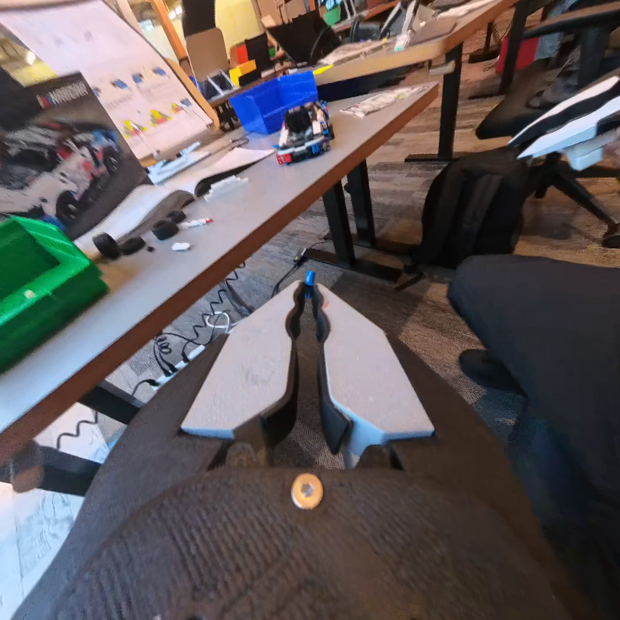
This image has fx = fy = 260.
<question>Check which of the counter at pixel (234, 214) and the partly built lego car at pixel (303, 134) is farther from the camera.</question>
<answer>partly built lego car</answer>
<question>dist the partly built lego car at pixel (303, 134) to the carpet at pixel (412, 322)? Report lengths in mm. Number only.</question>
<answer>756</answer>
<question>Find the distance between the carpet at pixel (412, 322) and the camera. Report lengths in mm. Number only.</question>
<answer>1030</answer>
<question>the depth at point (87, 472)? Report lengths in mm. Number only.</question>
<answer>695</answer>
<question>What's the distance from my viewpoint to point (14, 10)? Report lengths in mm. Number only.</question>
<answer>646</answer>
<question>In this picture, how far from the camera is the blue bin at pixel (274, 98)? Report lengths in mm. Number only.</question>
<answer>1018</answer>
